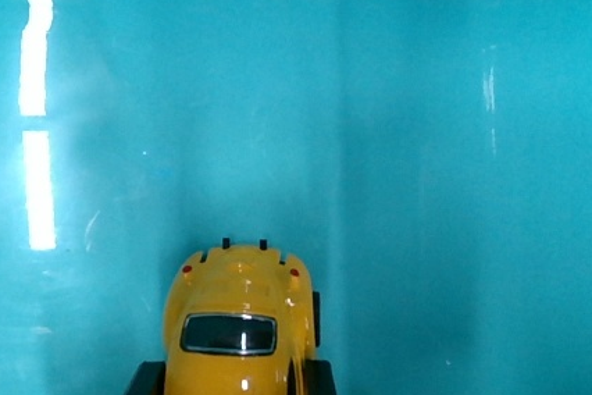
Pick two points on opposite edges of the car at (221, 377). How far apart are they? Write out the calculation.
Physical span ~ 3.8 cm
Endpoints: (164, 376), (306, 379)
Apparent span = sqrt((306 - 164)**2 + (379 - 376)**2) = 142 px
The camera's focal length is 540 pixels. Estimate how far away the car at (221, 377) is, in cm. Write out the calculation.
Depth = focal length * physical span / apparent span = 540 * 3.8 / 142 = 14.5 cm
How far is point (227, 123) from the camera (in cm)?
18.2
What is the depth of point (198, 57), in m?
0.18
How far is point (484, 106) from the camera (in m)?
0.20
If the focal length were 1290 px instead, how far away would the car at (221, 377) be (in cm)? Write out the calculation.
Depth = focal length * physical span / apparent span = 1290 * 3.8 / 142 = 34.5 cm
